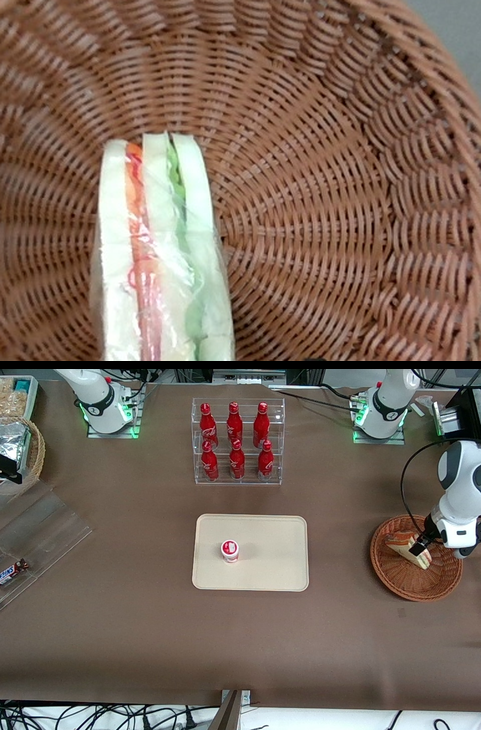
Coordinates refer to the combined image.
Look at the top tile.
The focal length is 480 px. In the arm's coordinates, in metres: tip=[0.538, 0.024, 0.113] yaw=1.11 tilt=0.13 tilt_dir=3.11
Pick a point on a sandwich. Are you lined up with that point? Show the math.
Sandwich: pixel (161, 314)
Spot straight below the gripper: (160, 333)
Offset right in the picture ≈ 0.000 m
Offset up in the picture ≈ 0.005 m
Picture right, in the arm's axes = (cos(yaw), sin(yaw)) = (cos(1.11), sin(1.11)) = (0.445, 0.896)
Picture up, in the arm's axes = (-sin(yaw), cos(yaw)) = (-0.896, 0.445)
Move = offset right * picture right + offset up * picture up = 0.000 * (0.445, 0.896) + 0.005 * (-0.896, 0.445) = (-0.004, 0.002) m
Target = tip + move = (0.538, 0.024) + (-0.004, 0.002) = (0.534, 0.026) m
Length of the move = sqrt((-0.004)^2 + 0.002^2) = 0.004 m
Lined up (within 0.02 m)? 0.004 < 0.02, so yes
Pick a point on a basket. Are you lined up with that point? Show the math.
Basket: pixel (388, 95)
Spot straight below the gripper: (160, 333)
Offset right in the picture ≈ 0.103 m
Offset up in the picture ≈ 0.094 m
Picture right, in the arm's axes = (cos(yaw), sin(yaw)) = (cos(1.11), sin(1.11)) = (0.445, 0.896)
Picture up, in the arm's axes = (-sin(yaw), cos(yaw)) = (-0.896, 0.445)
Move = offset right * picture right + offset up * picture up = 0.103 * (0.445, 0.896) + 0.094 * (-0.896, 0.445) = (-0.038, 0.134) m
Target = tip + move = (0.538, 0.024) + (-0.038, 0.134) = (0.500, 0.158) m
Length of the move = sqrt((-0.038)^2 + 0.134^2) = 0.139 m
Lined up (within 0.02 m)? 0.139 >= 0.02, so no
